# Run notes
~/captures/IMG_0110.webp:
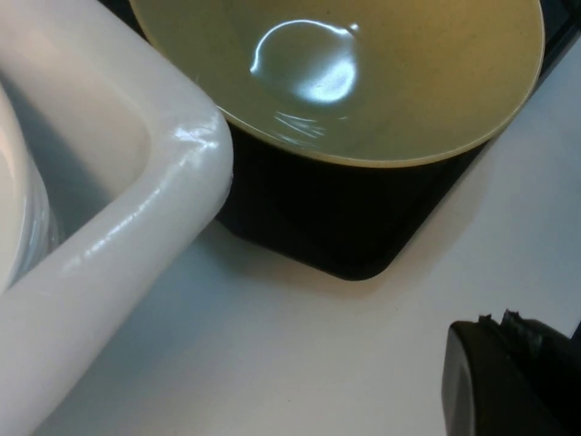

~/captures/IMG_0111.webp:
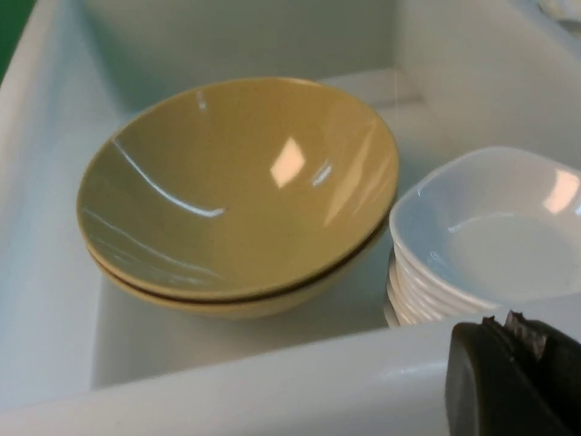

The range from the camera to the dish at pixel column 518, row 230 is 33.1 centimetres.
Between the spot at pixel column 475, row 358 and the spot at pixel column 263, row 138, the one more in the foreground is the spot at pixel column 475, row 358.
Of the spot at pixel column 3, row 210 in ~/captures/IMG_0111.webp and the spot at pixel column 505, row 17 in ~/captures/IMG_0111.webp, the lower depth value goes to the spot at pixel column 3, row 210 in ~/captures/IMG_0111.webp.
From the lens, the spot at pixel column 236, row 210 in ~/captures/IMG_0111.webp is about 44.5 centimetres away.
